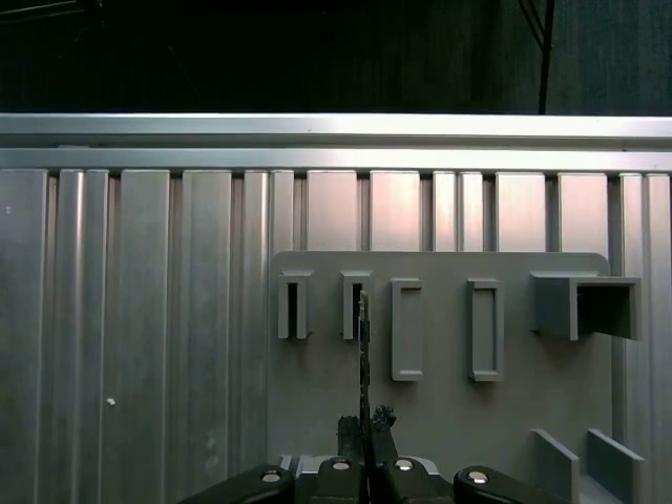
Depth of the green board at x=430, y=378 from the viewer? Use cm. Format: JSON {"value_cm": null}
From where this photo was taken, how far away is the grey plate at x=441, y=421? Use cm. Format: JSON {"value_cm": 24.9}
Check: pixel x=469, y=296 nearer than 40 cm to camera? Format: JSON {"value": true}
